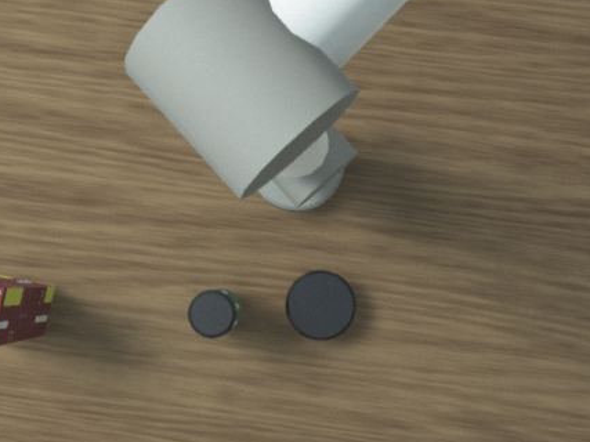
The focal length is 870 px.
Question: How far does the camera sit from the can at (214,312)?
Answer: 94.0cm

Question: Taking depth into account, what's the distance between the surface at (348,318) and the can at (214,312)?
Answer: 18.2cm

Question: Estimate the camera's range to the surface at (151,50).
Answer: 44.3cm

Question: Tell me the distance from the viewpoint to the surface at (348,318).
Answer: 103.9cm

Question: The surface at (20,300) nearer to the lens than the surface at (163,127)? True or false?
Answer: true

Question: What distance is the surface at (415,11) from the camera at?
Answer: 110.1cm

